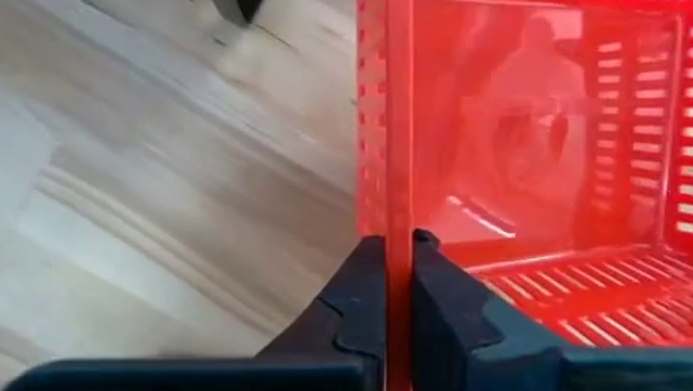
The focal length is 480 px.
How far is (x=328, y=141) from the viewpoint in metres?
0.194

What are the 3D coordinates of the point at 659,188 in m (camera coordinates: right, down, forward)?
(0.143, -0.003, 0.218)

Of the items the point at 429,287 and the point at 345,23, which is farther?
the point at 345,23

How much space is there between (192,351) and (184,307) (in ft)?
0.062

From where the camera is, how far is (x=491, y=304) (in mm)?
74

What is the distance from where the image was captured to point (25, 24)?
0.179 metres

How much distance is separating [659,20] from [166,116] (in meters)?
0.214

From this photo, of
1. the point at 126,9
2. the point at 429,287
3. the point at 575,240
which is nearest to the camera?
the point at 429,287

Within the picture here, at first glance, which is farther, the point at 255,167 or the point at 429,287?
the point at 255,167

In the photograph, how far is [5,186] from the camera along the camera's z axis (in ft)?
0.599

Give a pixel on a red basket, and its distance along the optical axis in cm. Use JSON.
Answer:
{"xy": [560, 128], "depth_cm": 20.3}

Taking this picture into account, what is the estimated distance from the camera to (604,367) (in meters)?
0.036

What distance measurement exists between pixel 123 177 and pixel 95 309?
0.053m

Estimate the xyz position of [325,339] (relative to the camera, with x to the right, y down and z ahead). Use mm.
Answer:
(-3, 18, 63)

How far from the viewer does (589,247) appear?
21.5 cm

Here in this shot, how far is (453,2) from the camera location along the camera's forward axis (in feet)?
0.603

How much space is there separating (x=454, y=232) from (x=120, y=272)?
13.4 centimetres

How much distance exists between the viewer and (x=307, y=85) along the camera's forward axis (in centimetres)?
19.2
